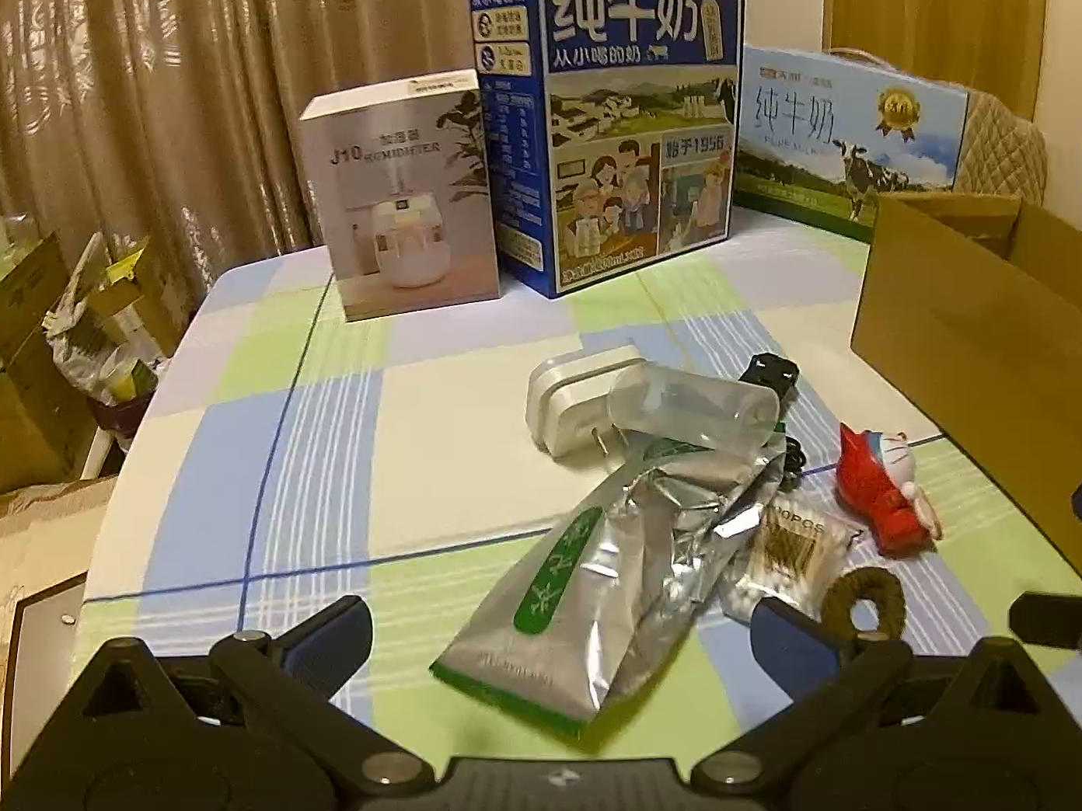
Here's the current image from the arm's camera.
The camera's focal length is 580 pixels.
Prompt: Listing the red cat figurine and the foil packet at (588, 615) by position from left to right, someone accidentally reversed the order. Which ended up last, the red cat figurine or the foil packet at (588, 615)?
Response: The foil packet.

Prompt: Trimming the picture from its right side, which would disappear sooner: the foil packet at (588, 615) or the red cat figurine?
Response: The red cat figurine.

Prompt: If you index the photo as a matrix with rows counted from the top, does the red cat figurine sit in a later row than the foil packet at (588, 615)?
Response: No.

